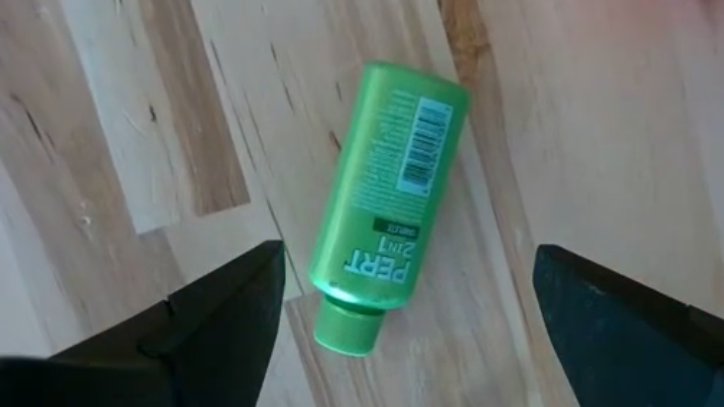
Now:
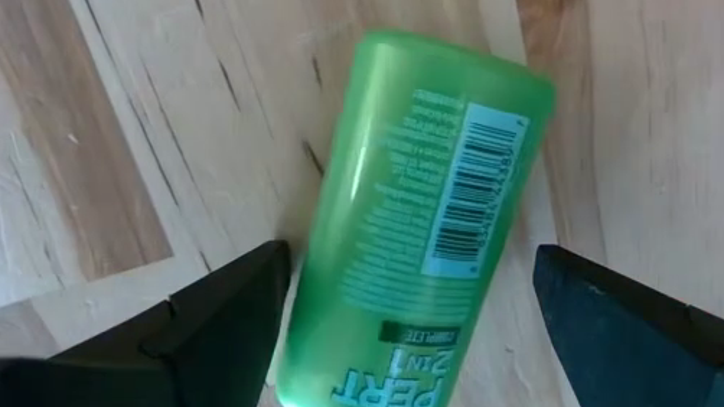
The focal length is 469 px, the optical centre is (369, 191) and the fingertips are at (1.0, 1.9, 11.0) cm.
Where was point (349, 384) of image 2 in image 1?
[354, 258]
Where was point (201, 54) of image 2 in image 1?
[274, 82]
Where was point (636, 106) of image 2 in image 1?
[529, 110]
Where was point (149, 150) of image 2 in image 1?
[241, 136]
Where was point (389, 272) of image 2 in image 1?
[377, 187]
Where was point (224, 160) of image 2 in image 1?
[284, 143]
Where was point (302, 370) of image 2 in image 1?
[326, 254]
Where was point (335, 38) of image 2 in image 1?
[348, 72]
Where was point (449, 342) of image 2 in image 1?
[413, 237]
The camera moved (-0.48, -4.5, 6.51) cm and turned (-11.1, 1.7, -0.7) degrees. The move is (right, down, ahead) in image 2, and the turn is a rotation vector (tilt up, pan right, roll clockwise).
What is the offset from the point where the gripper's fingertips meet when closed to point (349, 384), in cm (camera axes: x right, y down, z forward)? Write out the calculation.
Same point in image 1: (354, 258)
Lens distortion: small
Corrected for the turn = (354, 258) rotated by (11.1, -1.7, 0.7) degrees = (340, 166)
Shift in y = 166 - 384 = -218 px
Pixels from centre = 166 - 191 = -25 px
Depth = (focal length × move down - pixels from centre × move ahead) / shift = (469 × (-4.5) - (-25) × 6.51) / (-218) = (-2110.5 - (-162.75)) / (-218) = -1947.75 / (-218) = 8.9 cm
Right of the camera = (x - centre x) × depth / focal length = (349 - 369) × 8.9 / 469 = -0.4 cm
Down from the camera = (y - centre y) × depth / focal length = (384 - 191) × 8.9 / 469 = 3.7 cm
From the fingertips = (right, down, depth) - fingertips = (-0.4, 3.7, 8.9) - (1.0, 1.9, 11.0) = (-1.4, 1.8, -2.1) cm
Between the fingers? maybe
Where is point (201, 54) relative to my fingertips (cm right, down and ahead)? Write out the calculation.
Same point in image 1: (274, 82)
Lens distortion: small
Corrected for the turn = (274, 82) rotated by (11.1, -1.7, 0.7) degrees = (254, -22)
Shift in y = -22 - 54 = -76 px
Pixels from centre = -22 - 191 = -213 px
Depth = (focal length × move down - pixels from centre × move ahead) / shift = (469 × (-4.5) - (-213) × 6.51) / (-76) = (-2110.5 - (-1386.63)) / (-76) = -723.87 / (-76) = 9.5 cm
Right of the camera = (x - centre x) × depth / focal length = (201 - 369) × 9.5 / 469 = -3.4 cm
Down from the camera = (y - centre y) × depth / focal length = (54 - 191) × 9.5 / 469 = -2.8 cm
From the fingertips = (right, down, depth) - fingertips = (-3.4, -2.8, 9.5) - (1.0, 1.9, 11.0) = (-4.4, -4.7, -1.5) cm
Between the fingers? no
